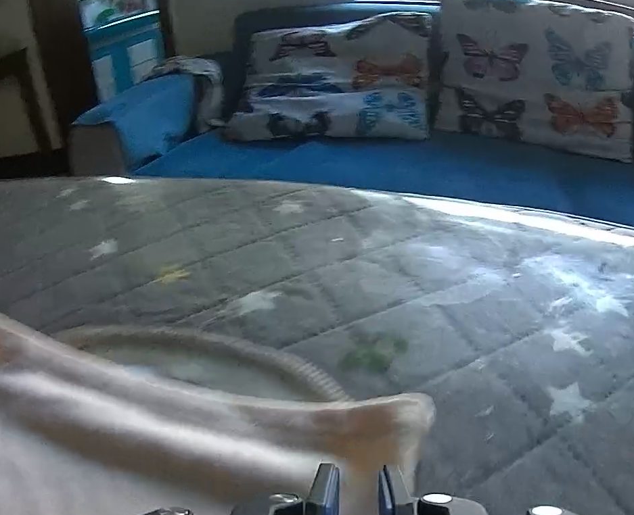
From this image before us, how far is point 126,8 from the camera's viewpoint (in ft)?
11.37

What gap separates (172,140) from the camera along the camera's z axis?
1484mm

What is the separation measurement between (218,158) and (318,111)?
323 mm

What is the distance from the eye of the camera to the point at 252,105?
154.1 cm

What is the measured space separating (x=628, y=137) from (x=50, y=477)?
1.59 m

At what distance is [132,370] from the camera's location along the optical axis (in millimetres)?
258

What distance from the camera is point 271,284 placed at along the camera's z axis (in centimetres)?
30.9

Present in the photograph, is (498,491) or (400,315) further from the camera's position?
(400,315)

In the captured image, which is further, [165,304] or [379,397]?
[165,304]

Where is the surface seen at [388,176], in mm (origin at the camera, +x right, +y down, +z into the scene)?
(171, -201, 1206)

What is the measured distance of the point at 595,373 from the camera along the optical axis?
22.3 centimetres

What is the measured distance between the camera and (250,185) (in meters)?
0.43

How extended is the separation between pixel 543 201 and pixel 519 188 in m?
0.08

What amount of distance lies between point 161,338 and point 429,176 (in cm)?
101.4

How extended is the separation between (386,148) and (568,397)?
1.20 m

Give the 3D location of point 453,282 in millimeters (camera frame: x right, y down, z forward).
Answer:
(82, 14, 295)

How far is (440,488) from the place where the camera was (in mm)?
182

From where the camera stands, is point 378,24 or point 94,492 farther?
point 378,24

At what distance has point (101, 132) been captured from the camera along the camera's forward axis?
4.189 feet

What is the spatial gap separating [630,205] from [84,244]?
1173 mm

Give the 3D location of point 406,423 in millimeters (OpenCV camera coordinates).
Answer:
(36, 67, 194)

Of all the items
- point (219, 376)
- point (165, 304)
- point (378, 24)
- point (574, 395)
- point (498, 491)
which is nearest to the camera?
point (498, 491)

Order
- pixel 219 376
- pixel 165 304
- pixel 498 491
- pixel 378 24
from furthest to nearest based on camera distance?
pixel 378 24 > pixel 165 304 > pixel 219 376 > pixel 498 491
